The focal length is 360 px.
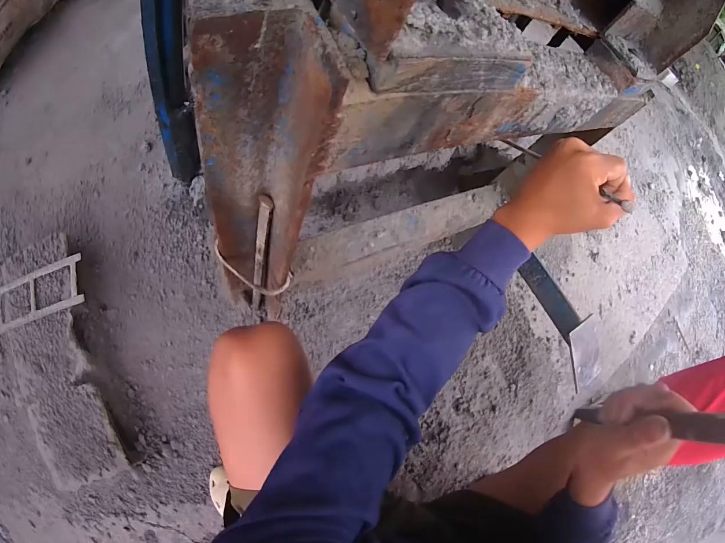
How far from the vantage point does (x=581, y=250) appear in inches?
36.88

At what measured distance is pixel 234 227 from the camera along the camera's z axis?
0.341 meters

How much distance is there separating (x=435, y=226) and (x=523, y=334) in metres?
0.433

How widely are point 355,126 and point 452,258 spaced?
0.544 ft

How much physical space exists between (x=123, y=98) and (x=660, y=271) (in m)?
1.954

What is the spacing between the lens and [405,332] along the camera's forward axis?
0.946ft

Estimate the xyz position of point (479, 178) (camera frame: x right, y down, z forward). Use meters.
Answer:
(0.244, -0.197, 0.703)

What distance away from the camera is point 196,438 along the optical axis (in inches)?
21.14

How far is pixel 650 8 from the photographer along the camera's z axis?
0.204m

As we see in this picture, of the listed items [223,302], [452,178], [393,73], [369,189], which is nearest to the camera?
[393,73]

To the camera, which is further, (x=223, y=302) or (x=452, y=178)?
(x=452, y=178)

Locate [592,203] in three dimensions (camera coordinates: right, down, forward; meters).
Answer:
(0.181, -0.054, 0.234)

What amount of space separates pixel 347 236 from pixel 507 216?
0.769 ft

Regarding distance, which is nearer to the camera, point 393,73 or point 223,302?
point 393,73

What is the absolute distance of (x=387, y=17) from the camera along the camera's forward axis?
0.111 meters

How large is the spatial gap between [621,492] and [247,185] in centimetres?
124.3

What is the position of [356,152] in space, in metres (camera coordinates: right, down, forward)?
(-0.005, -0.068, 0.195)

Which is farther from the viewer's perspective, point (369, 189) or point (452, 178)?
point (369, 189)

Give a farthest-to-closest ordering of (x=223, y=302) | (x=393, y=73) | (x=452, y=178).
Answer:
(x=452, y=178), (x=223, y=302), (x=393, y=73)

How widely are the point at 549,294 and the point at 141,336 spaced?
0.849m

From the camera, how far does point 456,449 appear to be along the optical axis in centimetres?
62.7

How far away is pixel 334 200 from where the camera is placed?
0.760m

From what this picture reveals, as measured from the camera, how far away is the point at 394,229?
1.619 ft
